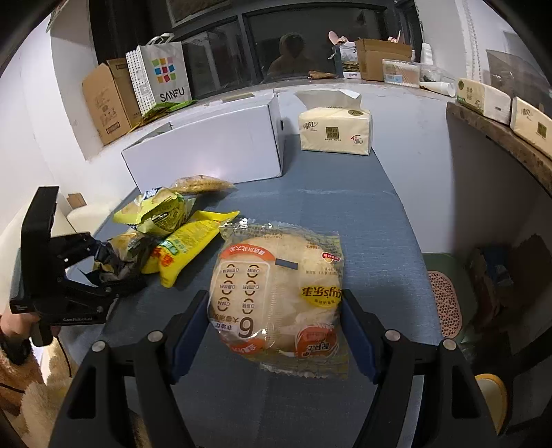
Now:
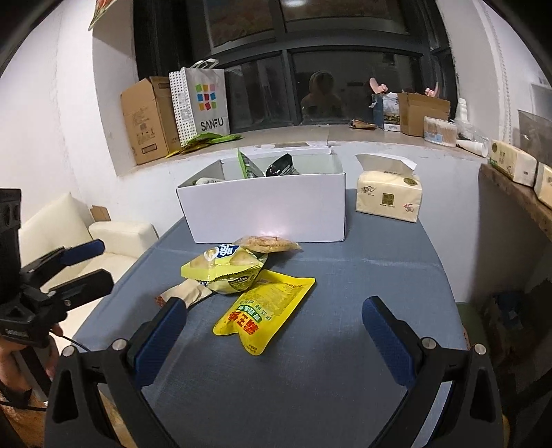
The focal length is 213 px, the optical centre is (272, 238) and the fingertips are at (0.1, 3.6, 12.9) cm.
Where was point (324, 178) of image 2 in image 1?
[249, 113]
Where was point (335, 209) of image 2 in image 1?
[265, 142]
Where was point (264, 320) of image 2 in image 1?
[181, 253]
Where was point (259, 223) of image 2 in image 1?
[195, 169]
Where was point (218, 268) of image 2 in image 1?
[144, 210]
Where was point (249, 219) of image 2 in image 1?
[186, 166]
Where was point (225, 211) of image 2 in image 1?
[164, 163]
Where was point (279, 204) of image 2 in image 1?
[210, 146]
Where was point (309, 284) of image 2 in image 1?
[232, 216]
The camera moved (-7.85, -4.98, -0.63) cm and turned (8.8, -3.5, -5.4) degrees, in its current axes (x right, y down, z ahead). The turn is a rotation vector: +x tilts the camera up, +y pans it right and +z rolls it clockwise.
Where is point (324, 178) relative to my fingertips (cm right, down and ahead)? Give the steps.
Same point in image 1: (249, 113)
Lens distortion: too large to triangulate
Depth by eye ≈ 29.1 cm
Right of the camera ≈ 7.5 cm
Down from the camera ≈ -8.6 cm
Offset = (right, down, depth) - fingertips = (7.5, -8.6, 29.1) - (0.1, 3.6, 12.9) = (7.4, -12.2, 16.2) cm
Would the fingertips close on that exact spot? no
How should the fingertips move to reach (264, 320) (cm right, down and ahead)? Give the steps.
Same point in image 1: (181, 253)
Lens distortion: too large to triangulate
Depth by eye ≈ 22.0 cm
Right of the camera ≈ -0.8 cm
Down from the camera ≈ 9.0 cm
Offset = (right, down, depth) - fingertips = (-0.8, 9.0, 22.0) - (0.1, 3.6, 12.9) = (-0.9, 5.4, 9.1) cm
Would the fingertips close on that exact spot? no
